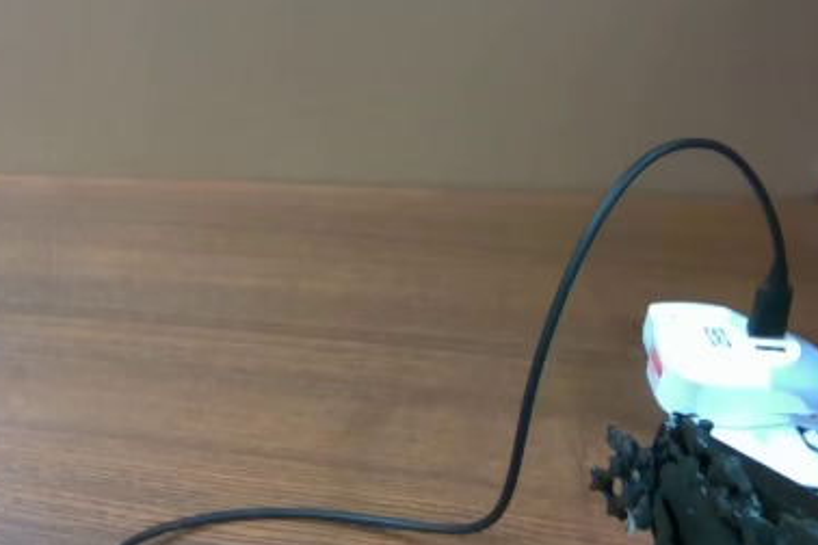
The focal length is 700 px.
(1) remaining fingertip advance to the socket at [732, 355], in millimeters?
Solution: 177 millimeters or so.
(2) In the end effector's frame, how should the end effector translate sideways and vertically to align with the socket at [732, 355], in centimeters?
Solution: You'd move 18.3 centimeters right and 11.9 centimeters down.
